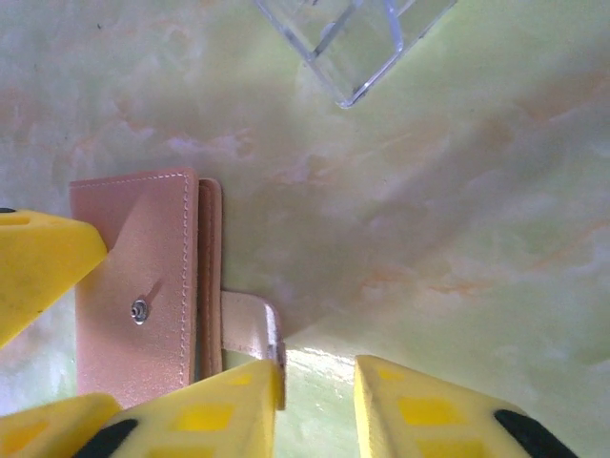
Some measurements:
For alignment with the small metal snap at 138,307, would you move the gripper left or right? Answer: Left.
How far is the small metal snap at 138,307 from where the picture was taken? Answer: 5.7 inches.
